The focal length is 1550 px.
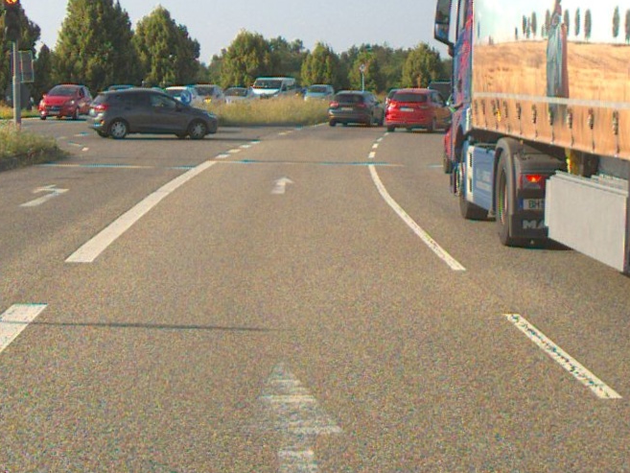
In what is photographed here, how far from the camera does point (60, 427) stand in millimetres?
7061

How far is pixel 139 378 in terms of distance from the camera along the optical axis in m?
8.38

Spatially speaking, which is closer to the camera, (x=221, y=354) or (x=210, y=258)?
(x=221, y=354)

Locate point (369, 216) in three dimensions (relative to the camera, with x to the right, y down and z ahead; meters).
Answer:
(0.69, -0.25, 19.68)

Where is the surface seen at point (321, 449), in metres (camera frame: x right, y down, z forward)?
(0.02, 0.87, 6.79)

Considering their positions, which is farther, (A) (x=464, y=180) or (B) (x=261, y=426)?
(A) (x=464, y=180)

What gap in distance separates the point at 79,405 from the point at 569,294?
5.80 m

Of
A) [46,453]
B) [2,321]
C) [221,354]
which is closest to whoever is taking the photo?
[46,453]

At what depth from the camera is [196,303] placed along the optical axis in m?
11.3

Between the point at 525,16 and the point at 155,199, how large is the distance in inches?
331

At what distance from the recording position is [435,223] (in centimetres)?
1890

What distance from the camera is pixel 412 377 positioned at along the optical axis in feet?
28.3

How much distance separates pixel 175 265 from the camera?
13.9 m

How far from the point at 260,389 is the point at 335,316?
275cm

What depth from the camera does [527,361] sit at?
9.28 m

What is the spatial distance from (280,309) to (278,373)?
2628mm

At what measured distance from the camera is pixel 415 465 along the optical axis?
657 cm

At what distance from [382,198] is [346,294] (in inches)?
438

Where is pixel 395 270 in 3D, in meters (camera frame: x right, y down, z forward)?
(0.71, 0.28, 13.95)

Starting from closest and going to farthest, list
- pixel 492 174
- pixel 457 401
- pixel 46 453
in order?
pixel 46 453 → pixel 457 401 → pixel 492 174

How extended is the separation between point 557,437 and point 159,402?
1968mm

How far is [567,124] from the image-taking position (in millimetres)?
13190

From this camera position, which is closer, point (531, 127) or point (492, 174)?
point (531, 127)
